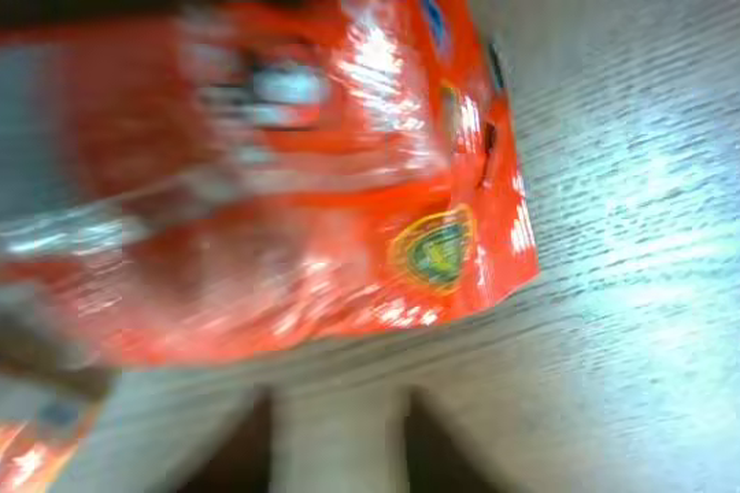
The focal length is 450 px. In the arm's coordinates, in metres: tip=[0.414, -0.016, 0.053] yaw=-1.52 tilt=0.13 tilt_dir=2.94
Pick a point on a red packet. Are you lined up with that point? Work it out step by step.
Red packet: pixel (245, 178)
Going straight down, the gripper lands at: (340, 324)
Gap right in the picture ~ -0.019 m
Gap up in the picture ~ 0.044 m
Picture right, in the arm's axes = (cos(yaw), sin(yaw)) = (cos(-1.52), sin(-1.52)) = (0.051, -0.999)
Picture up, in the arm's axes = (-sin(yaw), cos(yaw)) = (0.999, 0.051)
Move = gap right * picture right + gap up * picture up = -0.019 * (0.051, -0.999) + 0.044 * (0.999, 0.051) = (0.043, 0.021) m
Target = tip + move = (0.414, -0.016) + (0.043, 0.021) = (0.457, 0.005) m
Length of the move = sqrt(0.043**2 + 0.021**2) = 0.048 m
Lined up (within 0.02 m)? 0.048 >= 0.02, so no
